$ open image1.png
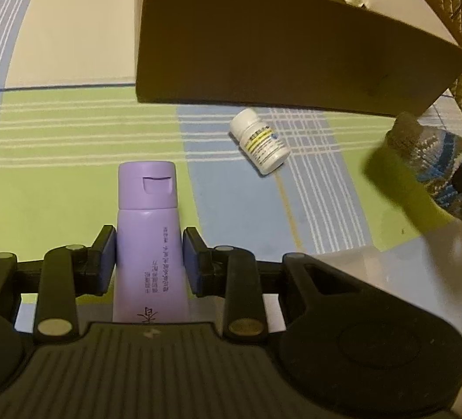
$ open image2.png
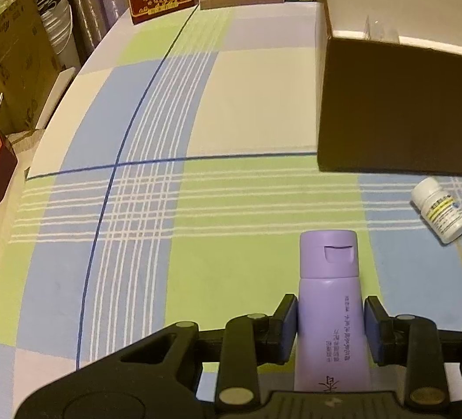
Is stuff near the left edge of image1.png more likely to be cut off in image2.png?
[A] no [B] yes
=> [A] no
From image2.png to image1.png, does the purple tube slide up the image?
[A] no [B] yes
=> [B] yes
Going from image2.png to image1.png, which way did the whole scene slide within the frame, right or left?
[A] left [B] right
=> [A] left
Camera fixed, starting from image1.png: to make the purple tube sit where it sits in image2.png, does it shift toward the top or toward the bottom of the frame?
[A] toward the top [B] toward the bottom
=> [B] toward the bottom
